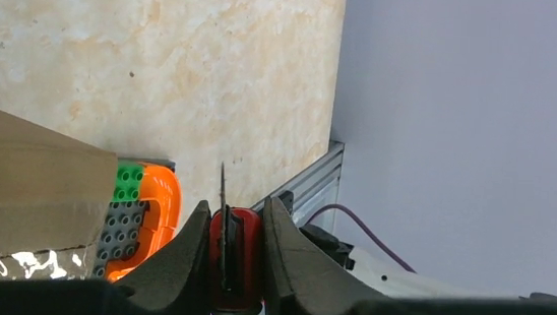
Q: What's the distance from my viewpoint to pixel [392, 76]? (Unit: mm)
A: 776
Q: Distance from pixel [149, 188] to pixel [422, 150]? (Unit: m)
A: 0.551
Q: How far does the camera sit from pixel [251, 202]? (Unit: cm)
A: 62.3
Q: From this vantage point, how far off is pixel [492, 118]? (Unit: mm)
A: 720
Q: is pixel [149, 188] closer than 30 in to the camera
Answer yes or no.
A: yes
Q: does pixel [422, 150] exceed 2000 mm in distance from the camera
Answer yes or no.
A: no
